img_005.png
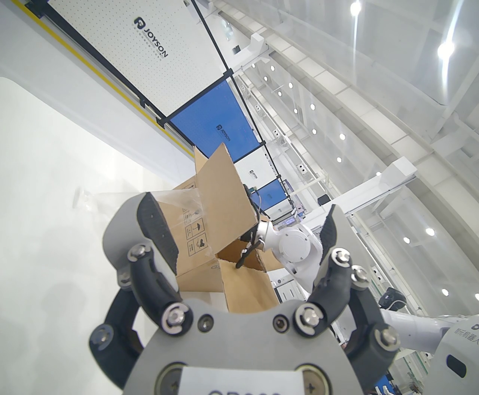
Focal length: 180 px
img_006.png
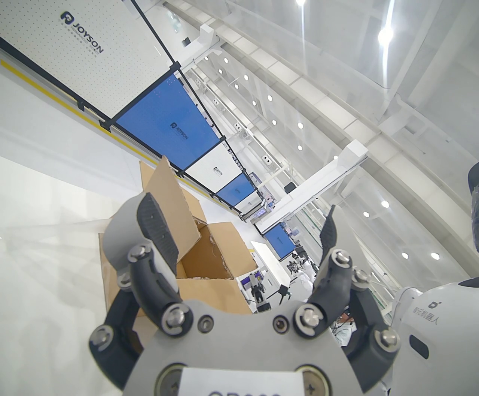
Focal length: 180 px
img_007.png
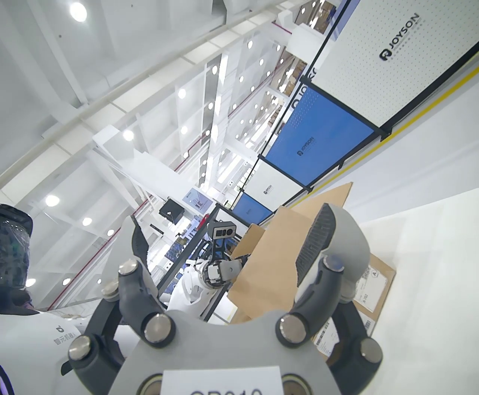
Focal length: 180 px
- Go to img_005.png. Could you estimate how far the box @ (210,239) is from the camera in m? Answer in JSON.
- {"value_m": 0.36}
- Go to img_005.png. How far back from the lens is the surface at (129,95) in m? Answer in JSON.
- {"value_m": 2.03}
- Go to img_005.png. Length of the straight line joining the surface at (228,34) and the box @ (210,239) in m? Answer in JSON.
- {"value_m": 13.16}
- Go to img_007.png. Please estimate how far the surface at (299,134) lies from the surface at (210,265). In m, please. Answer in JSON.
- {"value_m": 2.56}
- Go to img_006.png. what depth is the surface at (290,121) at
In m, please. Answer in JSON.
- {"value_m": 9.45}
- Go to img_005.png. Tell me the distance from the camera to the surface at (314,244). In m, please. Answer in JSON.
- {"value_m": 0.41}
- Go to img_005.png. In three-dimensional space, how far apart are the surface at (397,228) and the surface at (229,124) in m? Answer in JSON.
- {"value_m": 9.48}
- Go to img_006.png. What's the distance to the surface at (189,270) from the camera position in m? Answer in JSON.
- {"value_m": 0.66}
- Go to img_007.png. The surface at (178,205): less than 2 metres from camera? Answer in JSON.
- {"value": false}
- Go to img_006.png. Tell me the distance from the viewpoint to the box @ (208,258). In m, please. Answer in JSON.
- {"value_m": 0.63}
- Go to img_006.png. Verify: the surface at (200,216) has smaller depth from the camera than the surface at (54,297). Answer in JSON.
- {"value": false}
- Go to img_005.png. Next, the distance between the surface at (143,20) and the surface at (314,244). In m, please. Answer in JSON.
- {"value_m": 2.37}
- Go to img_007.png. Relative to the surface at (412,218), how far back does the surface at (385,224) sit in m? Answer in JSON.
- {"value_m": 0.07}
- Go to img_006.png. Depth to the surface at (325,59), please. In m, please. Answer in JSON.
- {"value_m": 7.54}
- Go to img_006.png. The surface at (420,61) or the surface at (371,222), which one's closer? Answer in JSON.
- {"value": "surface at (420,61)"}
